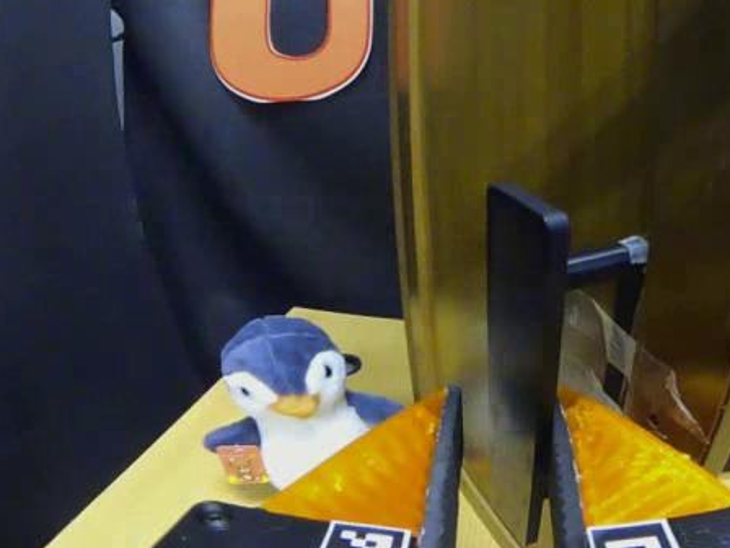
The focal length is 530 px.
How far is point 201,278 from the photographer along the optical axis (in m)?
0.93

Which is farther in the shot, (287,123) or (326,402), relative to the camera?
(287,123)

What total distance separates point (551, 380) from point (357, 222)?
720 mm

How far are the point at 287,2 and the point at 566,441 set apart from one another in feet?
2.59

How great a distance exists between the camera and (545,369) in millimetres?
114

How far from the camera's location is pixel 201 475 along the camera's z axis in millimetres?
497

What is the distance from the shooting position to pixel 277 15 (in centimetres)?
70.4

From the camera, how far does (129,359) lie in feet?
2.71

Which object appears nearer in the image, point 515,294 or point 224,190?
point 515,294

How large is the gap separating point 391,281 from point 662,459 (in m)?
0.77

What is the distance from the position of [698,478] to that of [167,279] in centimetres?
92.4

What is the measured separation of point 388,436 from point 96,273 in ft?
2.52

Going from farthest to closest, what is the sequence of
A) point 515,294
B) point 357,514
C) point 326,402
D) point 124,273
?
point 124,273 → point 326,402 → point 515,294 → point 357,514

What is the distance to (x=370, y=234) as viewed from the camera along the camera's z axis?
82.8cm

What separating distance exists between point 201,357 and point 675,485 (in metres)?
1.00

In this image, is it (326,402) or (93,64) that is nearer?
(326,402)

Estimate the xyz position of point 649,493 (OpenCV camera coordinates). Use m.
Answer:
(0.049, 0.052, 0.083)

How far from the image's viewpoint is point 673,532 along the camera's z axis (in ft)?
0.21

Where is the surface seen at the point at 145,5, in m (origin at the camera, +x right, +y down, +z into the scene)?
(-0.395, -0.451, 0.699)

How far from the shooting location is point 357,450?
0.386ft

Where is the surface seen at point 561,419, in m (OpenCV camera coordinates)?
(0.045, 0.043, 0.119)

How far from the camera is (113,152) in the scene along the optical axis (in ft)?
2.45

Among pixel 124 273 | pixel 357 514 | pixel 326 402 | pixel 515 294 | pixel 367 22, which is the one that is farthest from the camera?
pixel 124 273
